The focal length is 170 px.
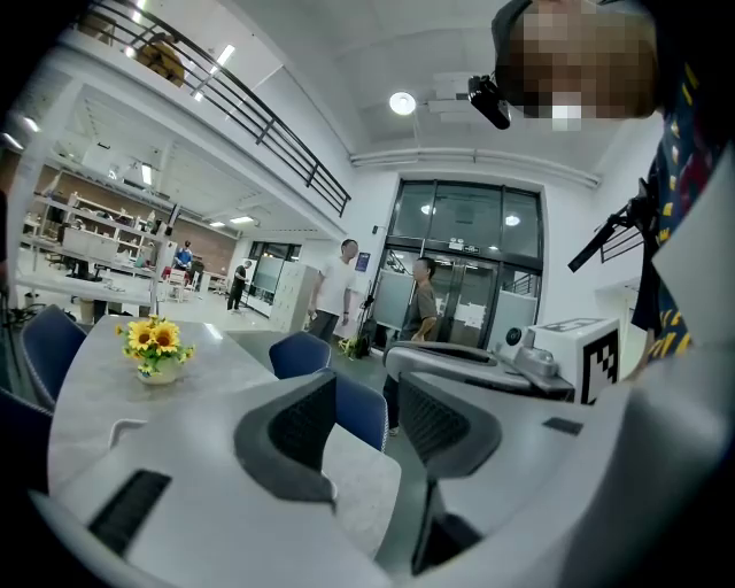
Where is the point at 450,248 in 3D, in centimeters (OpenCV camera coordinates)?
(175.8, -86.8, 339.9)

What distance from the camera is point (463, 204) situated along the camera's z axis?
357.1cm

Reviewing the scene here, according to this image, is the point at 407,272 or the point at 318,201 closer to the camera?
the point at 318,201

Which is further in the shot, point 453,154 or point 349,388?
point 453,154

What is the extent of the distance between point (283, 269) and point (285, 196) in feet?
7.056

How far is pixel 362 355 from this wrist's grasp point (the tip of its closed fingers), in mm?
3443

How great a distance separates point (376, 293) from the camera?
3999mm

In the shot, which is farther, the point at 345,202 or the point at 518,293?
the point at 345,202

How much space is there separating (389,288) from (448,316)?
1398 mm

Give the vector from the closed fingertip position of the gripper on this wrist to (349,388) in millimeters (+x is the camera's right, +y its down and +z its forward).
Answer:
(-71, 298, 451)

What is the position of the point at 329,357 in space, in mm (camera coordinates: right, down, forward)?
(-205, 364, 876)

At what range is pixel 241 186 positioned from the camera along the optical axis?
2.422 metres

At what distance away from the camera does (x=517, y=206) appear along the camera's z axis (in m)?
3.039

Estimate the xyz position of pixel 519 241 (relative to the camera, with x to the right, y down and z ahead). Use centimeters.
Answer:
(329.4, -103.9, 296.6)

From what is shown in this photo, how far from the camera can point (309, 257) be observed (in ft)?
15.045

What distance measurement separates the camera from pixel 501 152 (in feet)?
8.368

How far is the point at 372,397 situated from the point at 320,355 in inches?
17.58

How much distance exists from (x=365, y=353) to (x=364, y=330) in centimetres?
46.9

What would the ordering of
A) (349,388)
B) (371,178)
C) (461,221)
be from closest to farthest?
1. (349,388)
2. (461,221)
3. (371,178)

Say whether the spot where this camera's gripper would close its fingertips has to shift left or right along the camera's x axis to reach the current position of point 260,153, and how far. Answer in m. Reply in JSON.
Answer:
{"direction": "left", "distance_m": 1.545}

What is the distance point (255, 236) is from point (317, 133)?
426.7cm

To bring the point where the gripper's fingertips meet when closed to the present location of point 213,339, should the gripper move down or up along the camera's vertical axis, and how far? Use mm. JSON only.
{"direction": "down", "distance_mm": 188}

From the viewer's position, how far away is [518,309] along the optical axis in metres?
2.782

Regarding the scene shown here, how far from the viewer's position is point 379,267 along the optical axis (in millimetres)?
4029

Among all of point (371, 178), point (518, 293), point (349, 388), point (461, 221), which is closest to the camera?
point (349, 388)

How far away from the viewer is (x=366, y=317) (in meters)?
3.632

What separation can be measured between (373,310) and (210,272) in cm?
611.1
